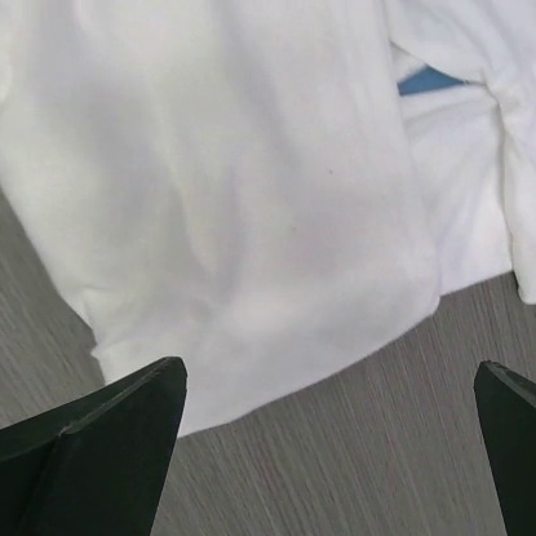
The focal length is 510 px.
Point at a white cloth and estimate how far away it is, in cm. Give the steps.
Location: (200, 162)
Endpoints: (29, 234), (390, 60)
Apparent span = √((390 - 29)² + (234 - 60)²) = 401 px
Actual span ≈ 16.3 cm
Distance = focal length × actual span / apparent span = 510 × 16.3 / 401 = 20.7 cm
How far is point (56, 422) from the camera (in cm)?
9.2
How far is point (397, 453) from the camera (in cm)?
30.3
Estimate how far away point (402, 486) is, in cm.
31.1
